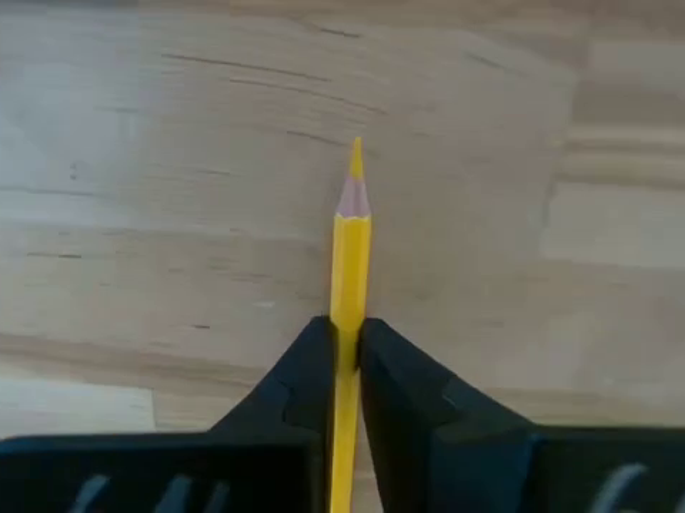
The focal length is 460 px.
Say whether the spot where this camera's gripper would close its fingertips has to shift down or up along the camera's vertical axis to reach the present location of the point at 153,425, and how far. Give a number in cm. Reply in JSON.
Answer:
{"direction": "down", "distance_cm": 2.4}

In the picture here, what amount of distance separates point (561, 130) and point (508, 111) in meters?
0.01

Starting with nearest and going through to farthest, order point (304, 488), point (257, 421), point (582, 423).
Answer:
point (304, 488)
point (257, 421)
point (582, 423)

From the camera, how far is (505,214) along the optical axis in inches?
3.78

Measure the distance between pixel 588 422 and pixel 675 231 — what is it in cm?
4.9

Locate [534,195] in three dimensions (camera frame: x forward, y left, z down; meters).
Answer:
(0.095, -0.038, -0.012)

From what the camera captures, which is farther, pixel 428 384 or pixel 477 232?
pixel 477 232

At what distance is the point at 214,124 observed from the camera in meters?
0.09

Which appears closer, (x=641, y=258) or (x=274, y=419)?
(x=274, y=419)

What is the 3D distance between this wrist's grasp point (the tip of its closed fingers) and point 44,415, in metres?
0.08

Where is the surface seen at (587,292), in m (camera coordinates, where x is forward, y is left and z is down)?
(0.103, -0.052, 0.008)

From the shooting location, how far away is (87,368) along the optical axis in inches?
4.17

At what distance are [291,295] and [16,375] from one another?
0.07m

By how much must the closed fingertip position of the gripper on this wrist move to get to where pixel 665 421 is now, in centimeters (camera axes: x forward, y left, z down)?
(0.7, -7.5, 2.1)

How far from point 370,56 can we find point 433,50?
0.01 meters

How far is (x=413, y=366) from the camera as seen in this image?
0.259ft

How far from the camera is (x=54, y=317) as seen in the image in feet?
0.33

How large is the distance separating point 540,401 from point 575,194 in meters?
0.05

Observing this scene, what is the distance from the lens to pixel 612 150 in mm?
92

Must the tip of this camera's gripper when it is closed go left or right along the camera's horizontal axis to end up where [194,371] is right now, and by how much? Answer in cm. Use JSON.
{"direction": "left", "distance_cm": 3.7}

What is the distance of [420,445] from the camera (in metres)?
0.06

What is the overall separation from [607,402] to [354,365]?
0.203 feet

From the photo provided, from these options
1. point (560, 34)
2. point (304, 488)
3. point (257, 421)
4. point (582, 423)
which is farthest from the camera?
point (582, 423)

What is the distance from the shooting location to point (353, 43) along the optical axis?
0.273 feet

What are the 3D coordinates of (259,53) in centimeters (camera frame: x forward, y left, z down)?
(8.3, 1.5, -3.7)

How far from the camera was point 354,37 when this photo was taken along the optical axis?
0.08 metres

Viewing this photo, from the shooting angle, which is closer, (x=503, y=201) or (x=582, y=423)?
(x=503, y=201)
